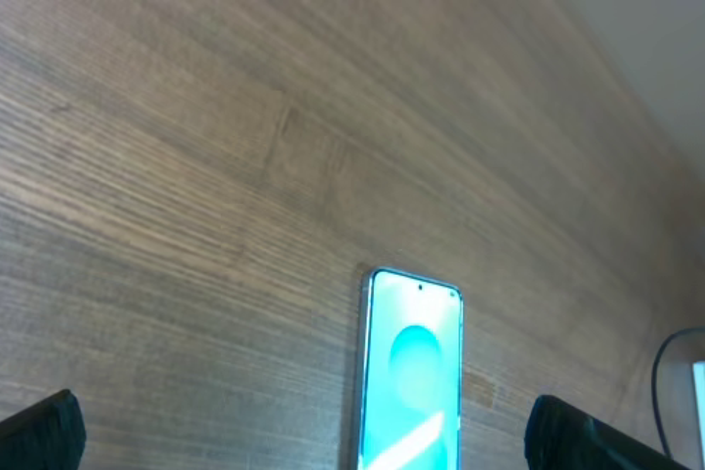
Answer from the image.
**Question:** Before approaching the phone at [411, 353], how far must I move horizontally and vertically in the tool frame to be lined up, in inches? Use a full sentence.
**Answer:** The in-plane displacement from the gripper axis to the phone at [411, 353] amounts to 2 inches to the right and 3 inches down.

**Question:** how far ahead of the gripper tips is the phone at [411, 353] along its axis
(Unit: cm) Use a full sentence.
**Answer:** Along the tool axis, the phone at [411, 353] sits beyond the tool tip by 12 centimetres.

